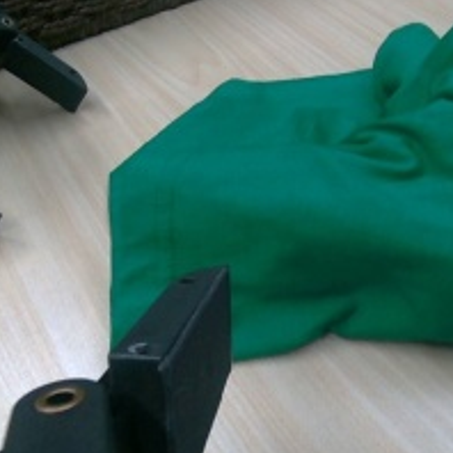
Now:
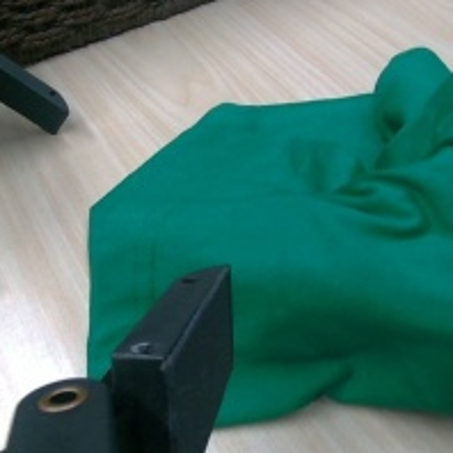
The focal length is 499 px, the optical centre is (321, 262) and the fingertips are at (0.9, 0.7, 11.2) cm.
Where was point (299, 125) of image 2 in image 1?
[303, 97]
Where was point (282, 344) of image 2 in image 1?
[291, 279]
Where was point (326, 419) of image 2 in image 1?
[332, 353]
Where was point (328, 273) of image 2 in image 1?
[332, 207]
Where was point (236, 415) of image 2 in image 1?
[249, 349]
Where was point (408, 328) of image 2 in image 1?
[407, 256]
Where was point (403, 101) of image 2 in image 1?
[399, 68]
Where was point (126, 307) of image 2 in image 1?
[148, 247]
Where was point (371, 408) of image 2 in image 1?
[374, 342]
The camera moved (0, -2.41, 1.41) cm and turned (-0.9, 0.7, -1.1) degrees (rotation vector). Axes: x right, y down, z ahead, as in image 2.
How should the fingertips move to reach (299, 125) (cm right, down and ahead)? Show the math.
In image 1: (303, 97)
Lens distortion: small
Without the rotation = (303, 97) rotated by (0.9, -0.7, 1.1) degrees = (300, 88)
Shift in y = 88 − 125 = -37 px
Pixels from centre = 88 − 262 = -174 px
Depth = (focal length × move down − pixels from centre × move ahead) / shift = (499 × (-2.41) − (-174) × 1.41) / (-37) = (-1202.59 − (-245.34)) / (-37) = -957.25 / (-37) = 25.9 cm
Right of the camera = (x − centre x) × depth / focal length = (299 − 321) × 25.9 / 499 = -1.1 cm
Down from the camera = (y − centre y) × depth / focal length = (125 − 262) × 25.9 / 499 = -7.1 cm
Offset = (right, down, depth) − fingertips = (-1.1, -7.1, 25.9) − (0.9, 0.7, 11.2) = (-2.0, -7.8, 14.7) cm
Between the fingers? no
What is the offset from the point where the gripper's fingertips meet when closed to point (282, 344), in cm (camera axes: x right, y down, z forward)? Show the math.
In image 1: (291, 279)
Lens distortion: small
Without the rotation = (291, 279) rotated by (0.9, -0.7, 1.1) degrees = (285, 271)
Shift in y = 271 − 344 = -73 px
Pixels from centre = 271 − 262 = 9 px
Depth = (focal length × move down − pixels from centre × move ahead) / shift = (499 × (-2.41) − 9 × 1.41) / (-73) = (-1202.59 − 12.69) / (-73) = -1215.28 / (-73) = 16.6 cm
Right of the camera = (x − centre x) × depth / focal length = (282 − 321) × 16.6 / 499 = -1.3 cm
Down from the camera = (y − centre y) × depth / focal length = (344 − 262) × 16.6 / 499 = 2.7 cm
Offset = (right, down, depth) − fingertips = (-1.3, 2.7, 16.6) − (0.9, 0.7, 11.2) = (-2.2, 2.0, 5.4) cm
Between the fingers? no
